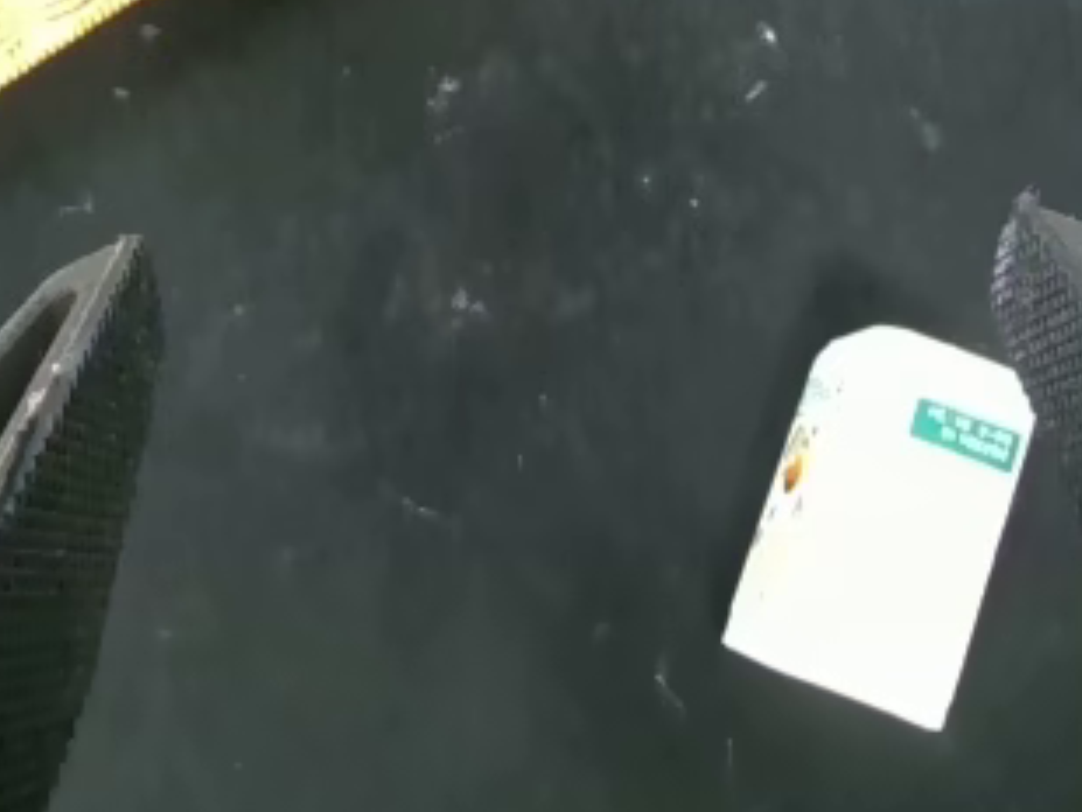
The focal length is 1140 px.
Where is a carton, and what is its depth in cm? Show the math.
Location: (880, 523)
Endpoints: (830, 686), (945, 341)
Apparent span = √((945 − 830)² + (686 − 341)²) = 364 px
True span ≈ 7.8 cm
Distance from the camera = focal length × true span ÷ apparent span = 1140 × 7.8 ÷ 364 = 24.4 cm
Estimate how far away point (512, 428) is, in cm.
28.0
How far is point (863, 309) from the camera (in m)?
0.287
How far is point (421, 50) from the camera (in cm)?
29.4
